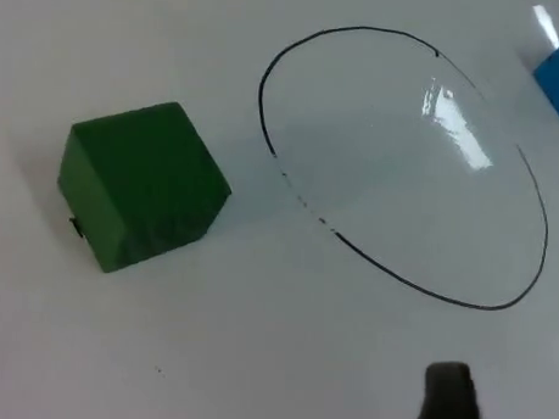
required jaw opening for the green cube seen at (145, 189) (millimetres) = 66
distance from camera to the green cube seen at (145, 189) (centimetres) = 30.5
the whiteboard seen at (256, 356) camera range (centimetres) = 35.0
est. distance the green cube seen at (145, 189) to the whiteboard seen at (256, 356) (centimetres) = 9.6
